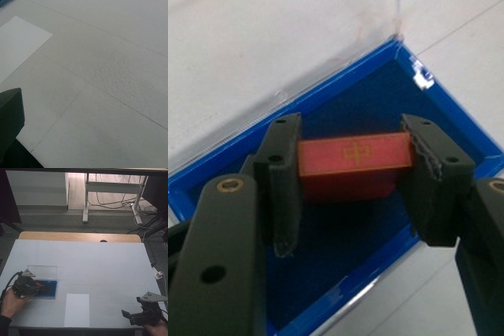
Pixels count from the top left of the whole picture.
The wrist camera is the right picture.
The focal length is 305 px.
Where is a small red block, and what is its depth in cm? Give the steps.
Position in the image: (350, 164)
Opposite edges: (298, 173), (412, 162)
Span in the image = sqrt((412 - 298)^2 + (173 - 162)^2) = 115 px
Real span ≈ 3.1 cm
Distance = focal length * real span / span in the image = 305 * 3.1 / 115 = 8.2 cm
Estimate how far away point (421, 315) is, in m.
0.13
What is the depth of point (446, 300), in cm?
13.3
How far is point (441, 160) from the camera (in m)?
0.07
